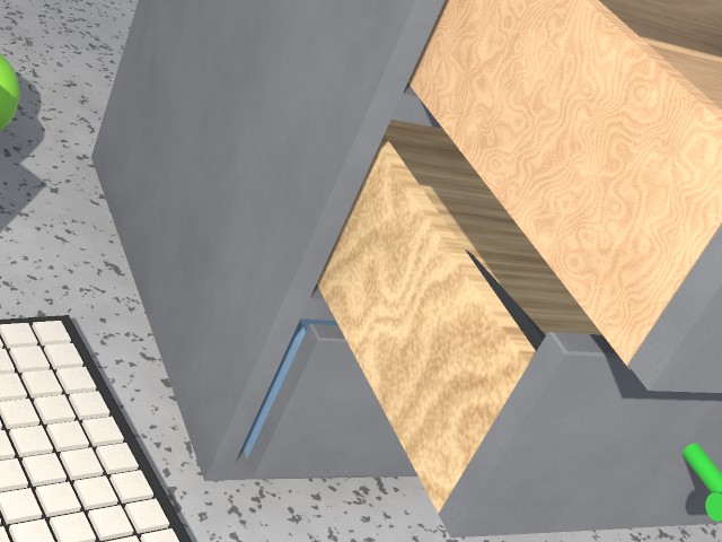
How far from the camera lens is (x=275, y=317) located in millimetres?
534

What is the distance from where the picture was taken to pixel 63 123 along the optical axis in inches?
32.70

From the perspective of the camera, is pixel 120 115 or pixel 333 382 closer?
pixel 333 382

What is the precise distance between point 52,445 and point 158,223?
175 millimetres

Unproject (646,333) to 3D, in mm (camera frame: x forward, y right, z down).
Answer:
(357, 91, 20)

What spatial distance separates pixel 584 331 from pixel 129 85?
0.347m

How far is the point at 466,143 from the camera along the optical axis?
0.449 m

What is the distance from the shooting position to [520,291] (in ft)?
2.014

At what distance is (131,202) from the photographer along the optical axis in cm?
72.5

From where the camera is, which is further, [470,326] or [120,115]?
[120,115]

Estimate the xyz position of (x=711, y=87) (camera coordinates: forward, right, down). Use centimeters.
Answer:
(66.4, 20.8, -10.9)

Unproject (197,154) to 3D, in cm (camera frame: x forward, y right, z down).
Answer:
(63.4, -9.2, -6.6)

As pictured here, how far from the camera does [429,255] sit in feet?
1.527

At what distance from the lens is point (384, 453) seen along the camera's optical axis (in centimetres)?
61.4

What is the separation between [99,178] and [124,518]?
32.4 centimetres

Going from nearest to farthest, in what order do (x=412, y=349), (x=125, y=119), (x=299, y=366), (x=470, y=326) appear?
(x=470, y=326), (x=412, y=349), (x=299, y=366), (x=125, y=119)

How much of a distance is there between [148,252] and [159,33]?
0.139m

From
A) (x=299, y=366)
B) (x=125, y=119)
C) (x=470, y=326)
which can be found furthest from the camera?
(x=125, y=119)

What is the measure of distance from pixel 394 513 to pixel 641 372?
0.300 m

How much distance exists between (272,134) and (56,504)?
203 millimetres

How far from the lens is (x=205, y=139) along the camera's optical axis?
626 mm

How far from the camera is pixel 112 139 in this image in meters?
0.769
